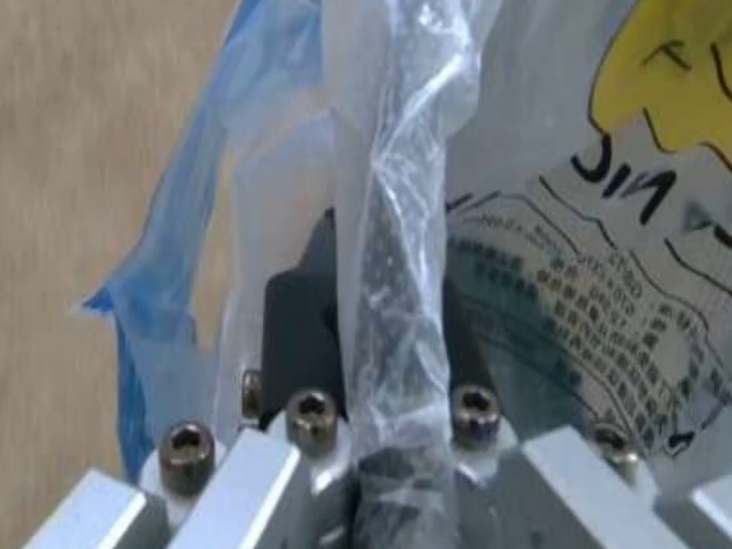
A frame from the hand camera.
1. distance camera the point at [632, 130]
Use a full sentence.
The point at [632, 130] has a depth from the camera of 244 millimetres.
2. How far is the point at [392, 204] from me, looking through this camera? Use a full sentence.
Looking through the camera, the point at [392, 204] is about 113 millimetres away.
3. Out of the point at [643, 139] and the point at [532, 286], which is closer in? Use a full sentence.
Of the point at [643, 139] and the point at [532, 286], the one in front from the camera's view is the point at [643, 139].
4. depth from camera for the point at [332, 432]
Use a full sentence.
The z-distance from the camera to the point at [332, 432] is 103 millimetres.
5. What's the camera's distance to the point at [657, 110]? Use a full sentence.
The depth of the point at [657, 110] is 240 millimetres.
